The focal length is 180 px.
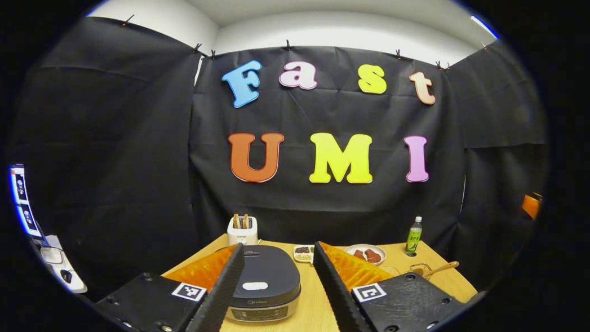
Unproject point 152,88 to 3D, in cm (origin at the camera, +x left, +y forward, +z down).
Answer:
(78.1, 66.5, -49.1)

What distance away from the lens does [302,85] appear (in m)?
0.971

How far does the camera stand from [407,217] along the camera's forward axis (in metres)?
0.883

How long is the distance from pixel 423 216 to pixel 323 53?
1338mm

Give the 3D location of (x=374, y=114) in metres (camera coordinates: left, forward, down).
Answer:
(-0.466, 0.936, -0.338)

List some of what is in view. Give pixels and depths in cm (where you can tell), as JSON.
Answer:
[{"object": "wooden table", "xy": [293, 329]}, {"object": "white toaster-like box", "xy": [242, 231], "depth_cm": 63.2}, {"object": "dark rice cooker", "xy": [264, 288], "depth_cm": 26.6}, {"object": "green bottle", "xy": [414, 235], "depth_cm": 62.8}, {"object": "wooden spoon", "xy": [440, 269]}]

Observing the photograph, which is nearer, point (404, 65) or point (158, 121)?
point (158, 121)

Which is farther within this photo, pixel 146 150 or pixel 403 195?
pixel 403 195

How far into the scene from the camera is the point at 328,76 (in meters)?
0.965

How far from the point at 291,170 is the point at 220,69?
93.7 centimetres

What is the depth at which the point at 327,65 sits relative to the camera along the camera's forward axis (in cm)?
96.4

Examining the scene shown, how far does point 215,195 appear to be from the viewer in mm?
962

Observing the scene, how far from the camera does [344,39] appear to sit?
0.963m

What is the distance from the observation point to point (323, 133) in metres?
0.971

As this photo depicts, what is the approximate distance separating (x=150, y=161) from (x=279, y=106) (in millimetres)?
806

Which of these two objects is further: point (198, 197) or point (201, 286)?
point (198, 197)

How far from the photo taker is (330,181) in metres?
0.952

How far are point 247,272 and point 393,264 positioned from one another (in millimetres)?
632
